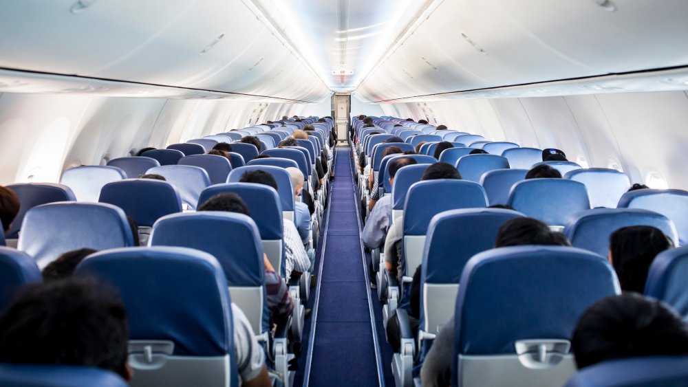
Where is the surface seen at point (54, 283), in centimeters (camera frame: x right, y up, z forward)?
(-69, -21, 128)

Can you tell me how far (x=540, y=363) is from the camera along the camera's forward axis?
2090mm

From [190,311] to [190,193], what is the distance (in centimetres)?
381

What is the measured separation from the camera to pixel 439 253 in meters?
2.95

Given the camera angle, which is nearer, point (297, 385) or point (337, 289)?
point (297, 385)

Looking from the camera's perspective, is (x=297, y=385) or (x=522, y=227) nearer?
(x=522, y=227)

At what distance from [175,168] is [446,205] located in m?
3.02

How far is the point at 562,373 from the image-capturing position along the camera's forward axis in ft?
6.98

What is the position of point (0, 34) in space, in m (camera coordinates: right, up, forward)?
(-2.10, 0.97, 3.30)

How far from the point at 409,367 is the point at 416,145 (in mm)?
7307

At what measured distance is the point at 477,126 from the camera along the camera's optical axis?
17.0 metres

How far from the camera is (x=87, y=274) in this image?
1.89 m

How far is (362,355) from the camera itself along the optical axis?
4.82 m

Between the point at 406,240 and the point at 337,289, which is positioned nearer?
the point at 406,240

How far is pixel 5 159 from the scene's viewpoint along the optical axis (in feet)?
21.4

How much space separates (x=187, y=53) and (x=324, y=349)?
386 cm

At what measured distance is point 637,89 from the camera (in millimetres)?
5043

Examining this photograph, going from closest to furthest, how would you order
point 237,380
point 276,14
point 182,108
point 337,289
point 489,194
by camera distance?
1. point 237,380
2. point 489,194
3. point 337,289
4. point 276,14
5. point 182,108

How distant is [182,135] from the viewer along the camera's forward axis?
14641 millimetres

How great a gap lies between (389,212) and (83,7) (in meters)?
3.07

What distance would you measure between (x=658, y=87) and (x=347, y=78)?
20.0m

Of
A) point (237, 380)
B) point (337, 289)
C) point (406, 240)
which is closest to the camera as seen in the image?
point (237, 380)

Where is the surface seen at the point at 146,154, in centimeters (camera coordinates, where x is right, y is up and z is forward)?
(-296, 59, 812)
